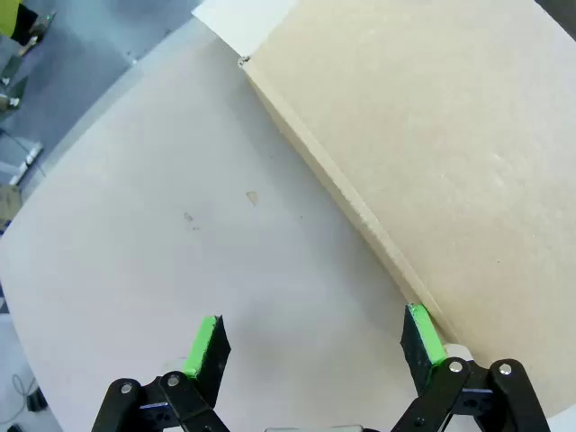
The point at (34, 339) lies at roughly 30 centimeters from the camera.
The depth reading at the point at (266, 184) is 26 centimeters.
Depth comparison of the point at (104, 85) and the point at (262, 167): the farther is the point at (104, 85).
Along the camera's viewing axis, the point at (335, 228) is 25 centimeters out.
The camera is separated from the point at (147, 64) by 135 centimeters.
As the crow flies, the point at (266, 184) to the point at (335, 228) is 7 centimeters.
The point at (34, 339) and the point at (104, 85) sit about 147 centimeters from each other.
